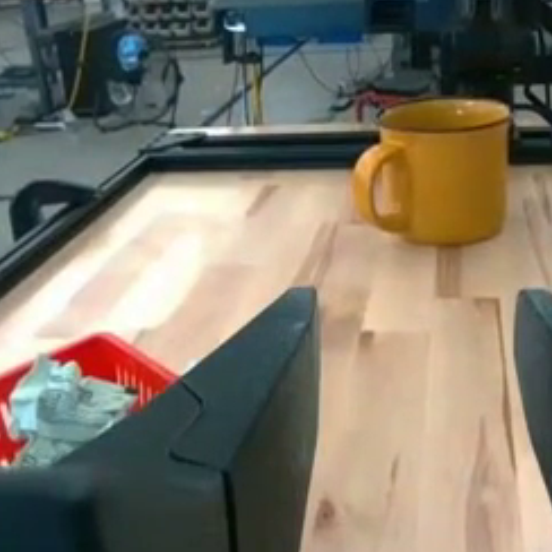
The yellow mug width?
Around 4.6 inches, I'd say.

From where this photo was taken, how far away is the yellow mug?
That's 21.9 inches.

